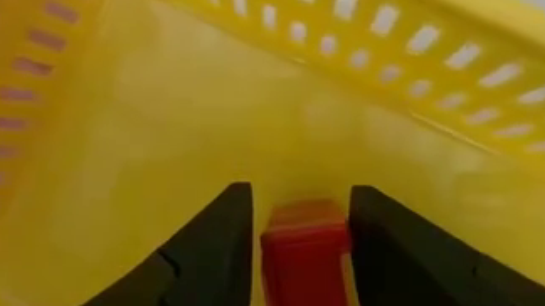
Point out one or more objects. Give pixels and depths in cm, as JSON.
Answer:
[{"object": "yellow basket", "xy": [219, 94], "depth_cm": 13.2}]

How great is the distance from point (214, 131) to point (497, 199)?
0.068 metres

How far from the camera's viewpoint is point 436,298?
0.069m

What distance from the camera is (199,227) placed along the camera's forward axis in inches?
3.32

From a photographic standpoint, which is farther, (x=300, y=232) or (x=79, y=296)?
(x=79, y=296)

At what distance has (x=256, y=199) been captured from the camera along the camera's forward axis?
0.434 ft

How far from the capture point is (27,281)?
13.6 centimetres

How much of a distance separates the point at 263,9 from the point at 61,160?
6.4cm

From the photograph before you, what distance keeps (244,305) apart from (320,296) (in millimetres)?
14

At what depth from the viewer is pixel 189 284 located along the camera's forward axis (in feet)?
0.217

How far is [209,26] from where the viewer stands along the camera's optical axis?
130 millimetres

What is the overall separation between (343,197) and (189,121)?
41 millimetres

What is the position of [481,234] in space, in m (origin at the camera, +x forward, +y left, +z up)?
(0.130, -0.048, -0.019)

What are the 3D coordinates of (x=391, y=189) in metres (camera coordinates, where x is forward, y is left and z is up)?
(0.131, -0.028, -0.008)

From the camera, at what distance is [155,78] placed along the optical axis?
0.133 m

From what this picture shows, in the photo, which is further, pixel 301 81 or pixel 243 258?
pixel 301 81

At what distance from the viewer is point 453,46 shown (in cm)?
8.9

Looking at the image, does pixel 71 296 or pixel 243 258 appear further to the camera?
pixel 71 296
